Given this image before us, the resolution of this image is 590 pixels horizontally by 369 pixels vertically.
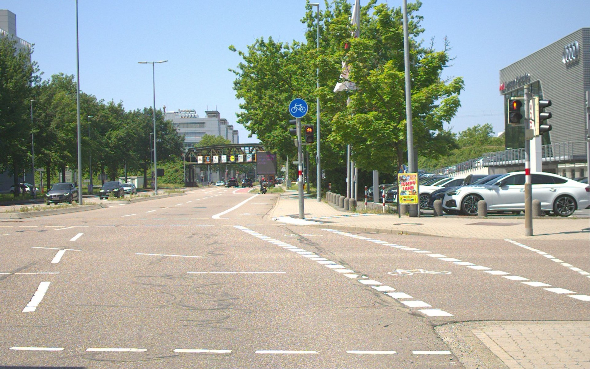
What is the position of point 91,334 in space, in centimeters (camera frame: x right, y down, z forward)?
(-184, 139, 960)

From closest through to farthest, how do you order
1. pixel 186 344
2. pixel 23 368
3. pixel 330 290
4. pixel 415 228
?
1. pixel 23 368
2. pixel 186 344
3. pixel 330 290
4. pixel 415 228

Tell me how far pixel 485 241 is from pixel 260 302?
1033 centimetres

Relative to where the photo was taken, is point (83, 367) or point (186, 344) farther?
point (186, 344)

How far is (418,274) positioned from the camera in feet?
48.1

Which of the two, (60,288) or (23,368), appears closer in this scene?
(23,368)

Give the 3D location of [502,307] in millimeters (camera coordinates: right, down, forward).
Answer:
(2251, 1354, 11295)

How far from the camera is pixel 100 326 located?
9.98 meters

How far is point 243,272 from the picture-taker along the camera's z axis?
1522 centimetres

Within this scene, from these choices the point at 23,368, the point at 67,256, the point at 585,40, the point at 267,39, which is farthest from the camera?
the point at 585,40

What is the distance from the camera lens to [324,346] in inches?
355

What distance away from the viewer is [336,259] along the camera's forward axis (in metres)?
17.1

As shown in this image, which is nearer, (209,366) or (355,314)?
(209,366)

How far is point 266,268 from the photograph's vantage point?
51.2 feet

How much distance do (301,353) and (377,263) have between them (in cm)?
783

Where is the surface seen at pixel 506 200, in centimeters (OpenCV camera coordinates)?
(655, 60, 3231)

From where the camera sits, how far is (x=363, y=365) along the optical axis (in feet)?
26.5

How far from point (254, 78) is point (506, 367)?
61.1m

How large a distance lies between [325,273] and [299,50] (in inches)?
2030

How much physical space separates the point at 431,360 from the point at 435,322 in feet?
6.45

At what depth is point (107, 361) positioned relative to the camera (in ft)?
26.7

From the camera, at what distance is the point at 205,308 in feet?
37.3

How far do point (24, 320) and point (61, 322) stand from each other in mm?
434
